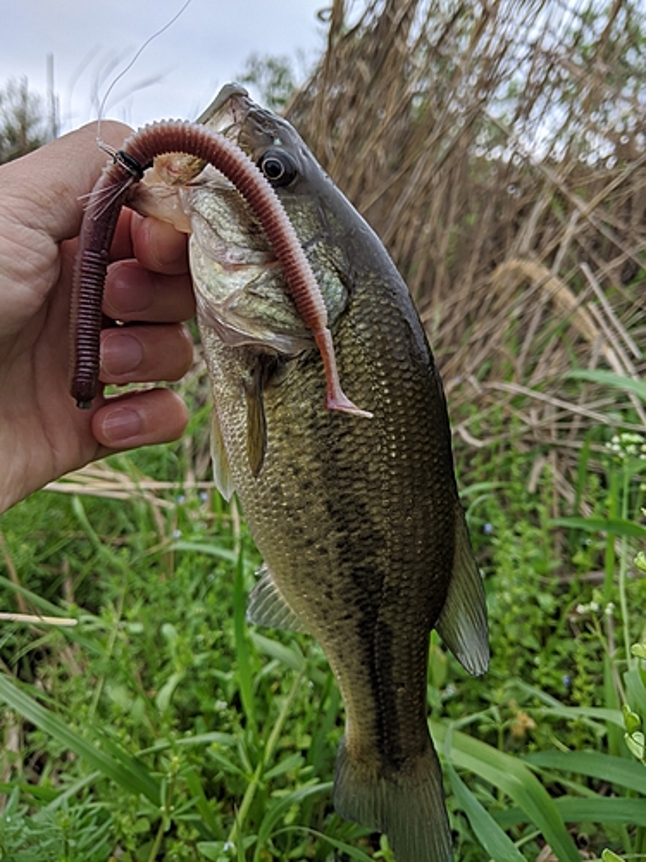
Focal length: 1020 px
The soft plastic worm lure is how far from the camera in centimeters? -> about 30.6 centimetres
